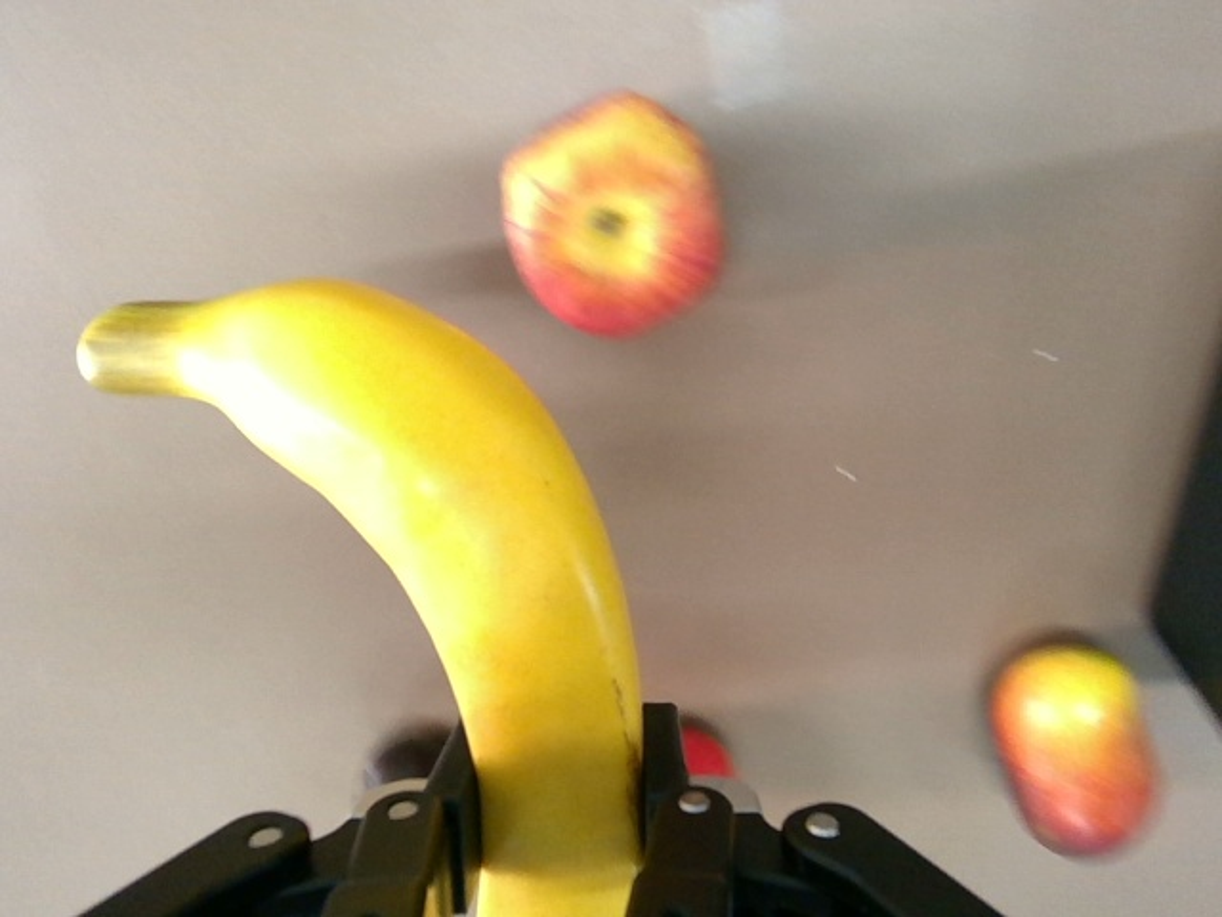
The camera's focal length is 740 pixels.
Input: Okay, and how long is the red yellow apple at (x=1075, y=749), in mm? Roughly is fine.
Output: 101
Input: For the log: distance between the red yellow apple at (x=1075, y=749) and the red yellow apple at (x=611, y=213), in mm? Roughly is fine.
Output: 305
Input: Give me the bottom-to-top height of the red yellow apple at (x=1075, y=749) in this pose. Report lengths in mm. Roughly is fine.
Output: 55
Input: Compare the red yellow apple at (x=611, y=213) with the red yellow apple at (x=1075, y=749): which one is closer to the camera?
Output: red yellow apple at (x=611, y=213)
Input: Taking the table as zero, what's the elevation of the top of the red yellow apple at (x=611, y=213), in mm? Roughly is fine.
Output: 57
